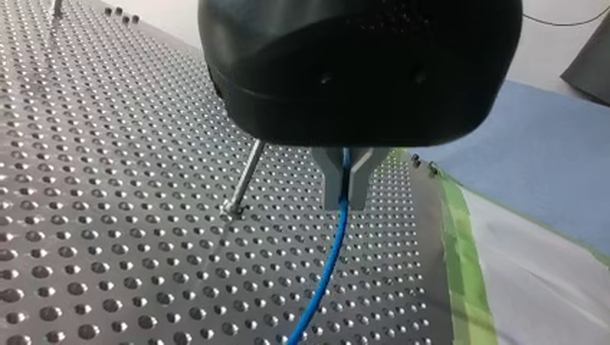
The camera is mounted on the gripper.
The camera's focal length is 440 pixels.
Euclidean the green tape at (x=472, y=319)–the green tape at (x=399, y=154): 36.0 cm.
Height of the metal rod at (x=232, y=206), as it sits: 6.1 cm.
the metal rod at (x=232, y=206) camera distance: 34.8 cm.
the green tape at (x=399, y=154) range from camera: 68.7 cm.
